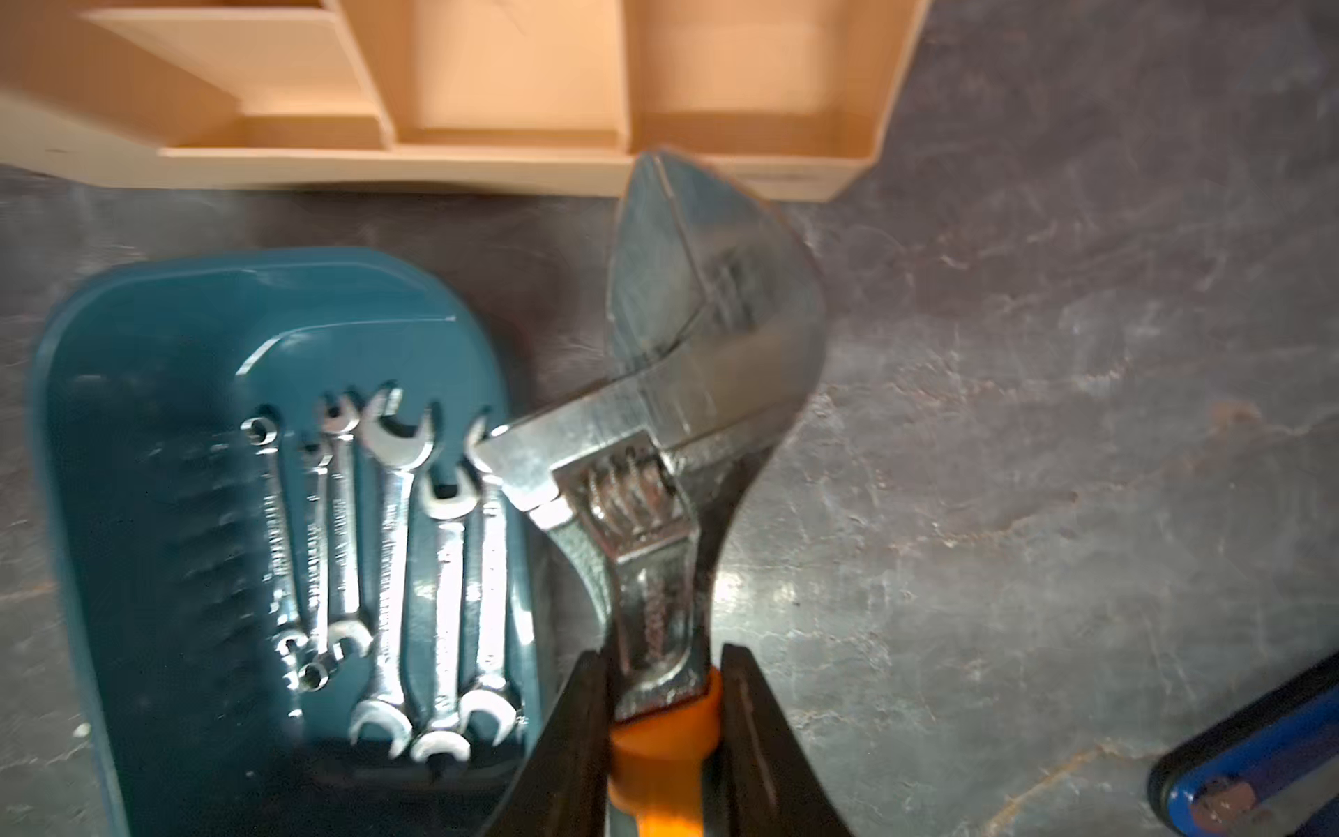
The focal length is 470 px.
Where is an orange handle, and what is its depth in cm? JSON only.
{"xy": [662, 745], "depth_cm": 7.7}
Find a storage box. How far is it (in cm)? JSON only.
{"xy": [760, 85], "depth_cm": 18.5}
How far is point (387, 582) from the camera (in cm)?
22.9
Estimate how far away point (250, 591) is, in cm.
22.5
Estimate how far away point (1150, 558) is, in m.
0.214
